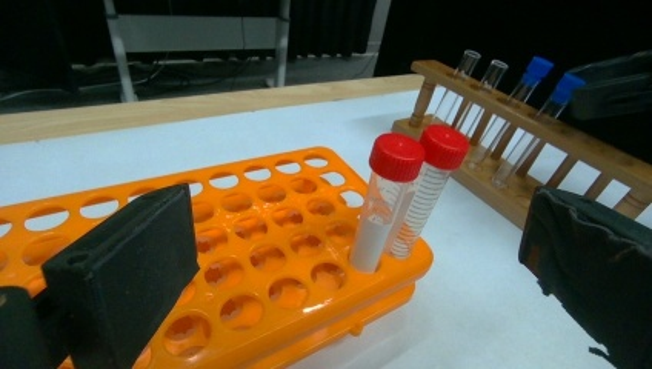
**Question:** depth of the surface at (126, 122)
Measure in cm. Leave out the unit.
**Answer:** 37

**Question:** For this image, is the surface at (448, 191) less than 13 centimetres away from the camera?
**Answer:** no

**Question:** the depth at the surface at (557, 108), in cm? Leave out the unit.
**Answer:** 27

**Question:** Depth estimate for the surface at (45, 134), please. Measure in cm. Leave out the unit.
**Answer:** 33

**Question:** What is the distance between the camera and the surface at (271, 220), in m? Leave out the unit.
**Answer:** 0.19

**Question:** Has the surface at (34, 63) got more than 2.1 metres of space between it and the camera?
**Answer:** no

